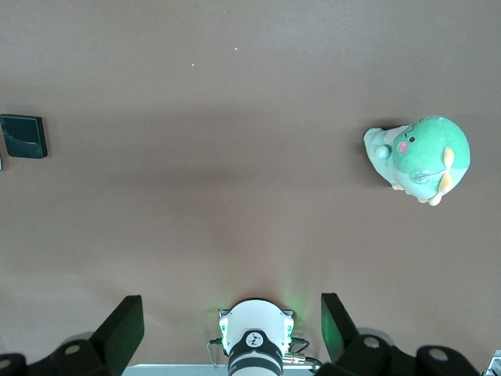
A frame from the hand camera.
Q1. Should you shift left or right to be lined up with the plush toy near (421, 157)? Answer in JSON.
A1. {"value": "right"}

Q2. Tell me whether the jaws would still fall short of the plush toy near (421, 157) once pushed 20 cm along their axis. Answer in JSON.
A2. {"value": true}

